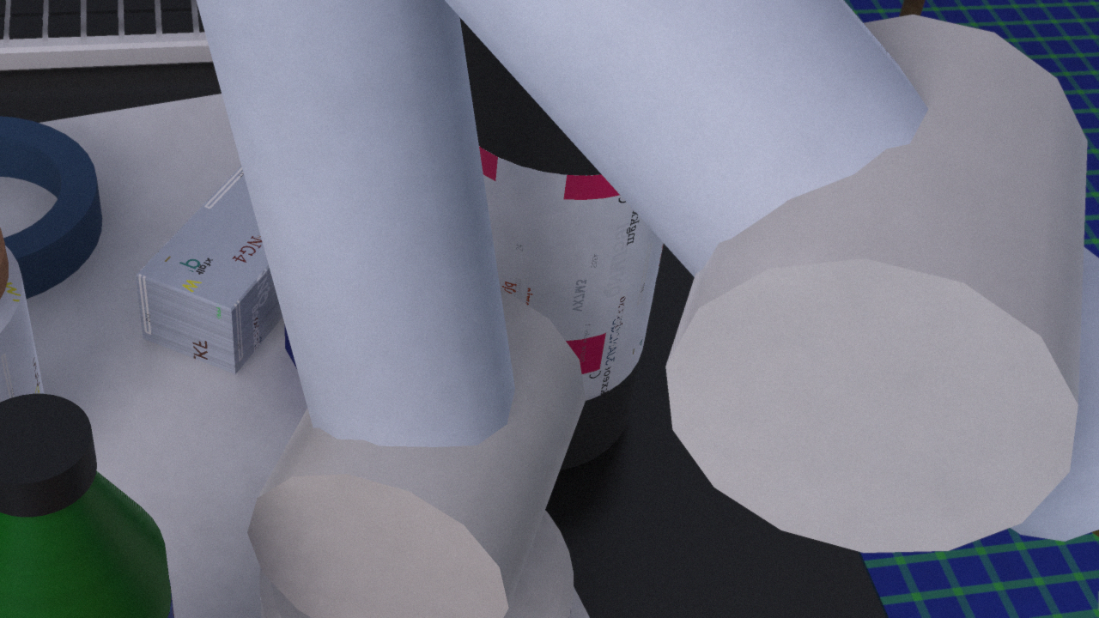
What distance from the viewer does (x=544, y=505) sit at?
1.611 feet

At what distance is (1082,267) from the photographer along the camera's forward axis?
33.0cm

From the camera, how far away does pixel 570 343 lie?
57.3 cm

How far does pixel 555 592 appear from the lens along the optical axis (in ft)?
1.76

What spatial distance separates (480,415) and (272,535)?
7.6 cm

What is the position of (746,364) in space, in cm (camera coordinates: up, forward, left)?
(-1.1, 31.7, -4.1)

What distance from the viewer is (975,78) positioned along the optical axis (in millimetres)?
339

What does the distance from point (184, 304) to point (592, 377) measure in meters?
0.17

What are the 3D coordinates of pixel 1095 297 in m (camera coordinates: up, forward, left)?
(0.003, 0.338, -0.121)

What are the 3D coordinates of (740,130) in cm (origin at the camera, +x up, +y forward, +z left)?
(3.6, 31.2, -3.9)

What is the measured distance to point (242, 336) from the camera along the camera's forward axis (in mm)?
638

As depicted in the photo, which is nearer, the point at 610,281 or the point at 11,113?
the point at 610,281

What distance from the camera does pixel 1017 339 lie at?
294 mm

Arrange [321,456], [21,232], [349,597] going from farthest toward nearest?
[21,232] → [349,597] → [321,456]

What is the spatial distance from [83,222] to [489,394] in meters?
0.29

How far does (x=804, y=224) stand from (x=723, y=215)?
0.069ft

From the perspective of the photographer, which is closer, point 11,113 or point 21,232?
point 21,232

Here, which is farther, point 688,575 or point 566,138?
point 688,575

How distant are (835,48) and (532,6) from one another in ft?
0.21

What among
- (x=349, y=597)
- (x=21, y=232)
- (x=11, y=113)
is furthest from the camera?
(x=11, y=113)

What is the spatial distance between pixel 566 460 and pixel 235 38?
296mm

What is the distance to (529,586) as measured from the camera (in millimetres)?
539

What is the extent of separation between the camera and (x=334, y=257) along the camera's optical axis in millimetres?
405
